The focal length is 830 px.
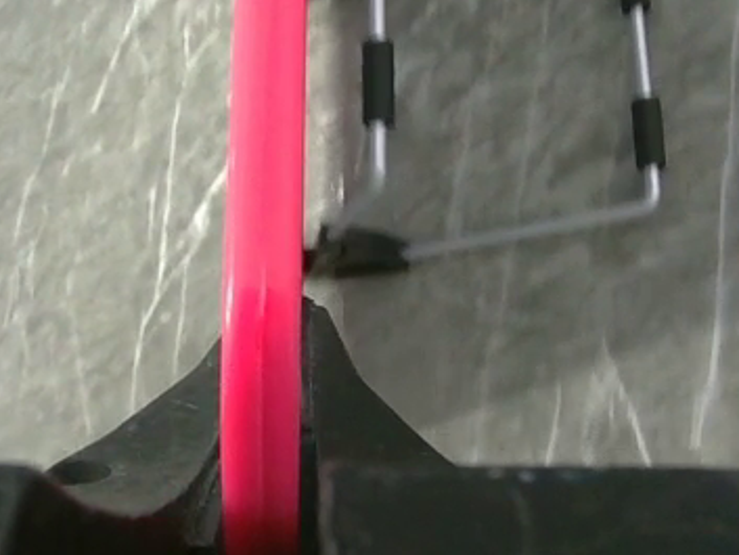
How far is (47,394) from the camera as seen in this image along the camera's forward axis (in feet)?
1.570

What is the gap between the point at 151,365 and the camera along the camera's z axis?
43.4 cm

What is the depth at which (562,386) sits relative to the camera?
1.022ft

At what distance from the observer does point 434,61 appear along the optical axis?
366 millimetres

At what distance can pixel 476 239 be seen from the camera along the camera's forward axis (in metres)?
0.340

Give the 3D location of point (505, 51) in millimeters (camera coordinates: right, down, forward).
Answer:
(57, -96, 347)

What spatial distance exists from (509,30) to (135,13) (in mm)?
258

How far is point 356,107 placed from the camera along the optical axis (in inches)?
15.18

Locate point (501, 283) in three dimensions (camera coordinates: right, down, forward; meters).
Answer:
(0.052, 0.002, 0.331)

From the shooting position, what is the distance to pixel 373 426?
0.311 feet

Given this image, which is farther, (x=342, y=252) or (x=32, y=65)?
(x=32, y=65)

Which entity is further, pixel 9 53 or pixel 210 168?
pixel 9 53

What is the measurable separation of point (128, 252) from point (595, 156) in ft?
0.872

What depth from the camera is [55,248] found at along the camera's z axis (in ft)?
1.637

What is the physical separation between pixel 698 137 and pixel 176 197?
26.6 cm

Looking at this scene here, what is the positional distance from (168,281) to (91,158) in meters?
0.113

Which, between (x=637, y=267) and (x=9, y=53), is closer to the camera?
(x=637, y=267)
